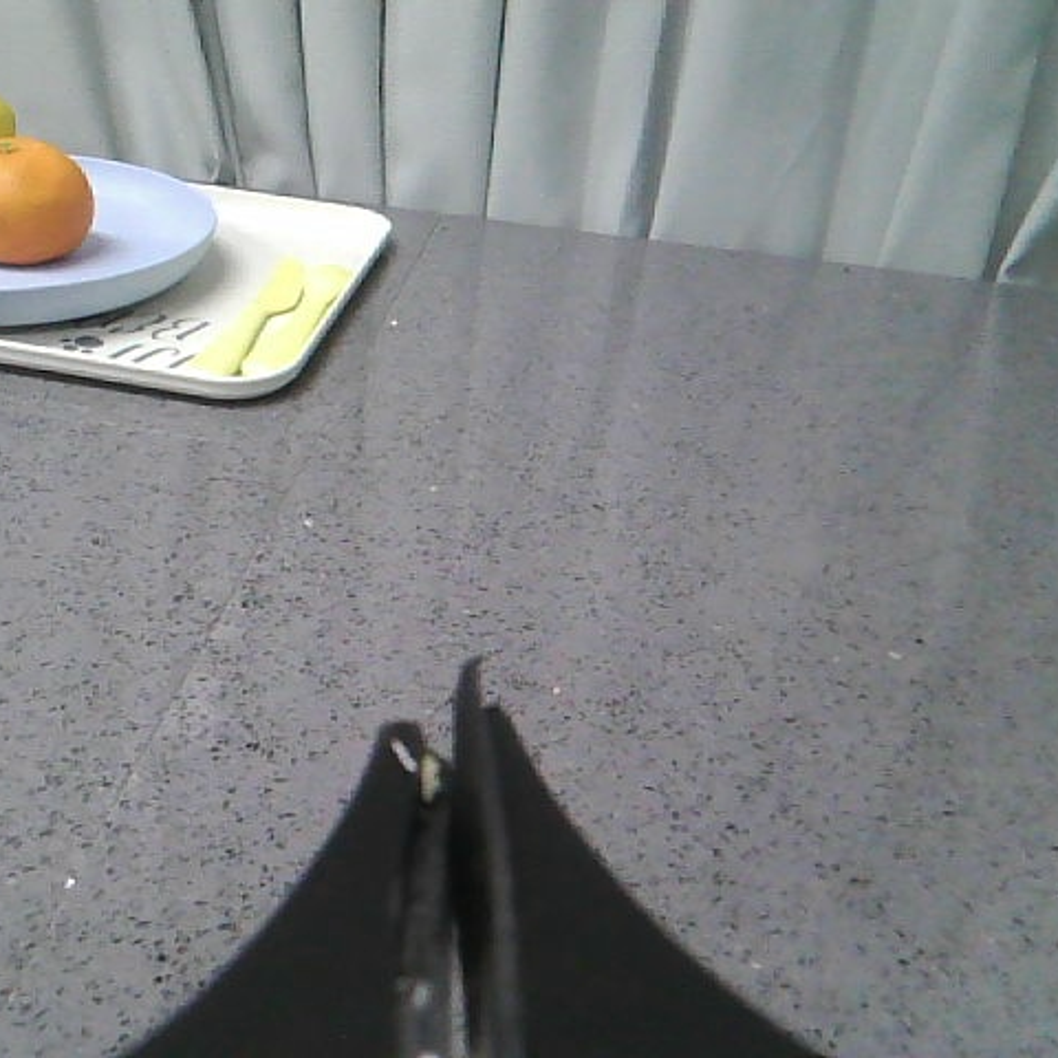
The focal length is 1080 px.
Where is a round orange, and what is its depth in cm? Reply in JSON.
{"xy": [20, 203], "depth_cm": 55.2}
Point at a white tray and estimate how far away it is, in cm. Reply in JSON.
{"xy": [142, 342], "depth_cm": 52.7}
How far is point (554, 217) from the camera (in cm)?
74.6
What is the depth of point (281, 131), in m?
0.739
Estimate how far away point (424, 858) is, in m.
0.087
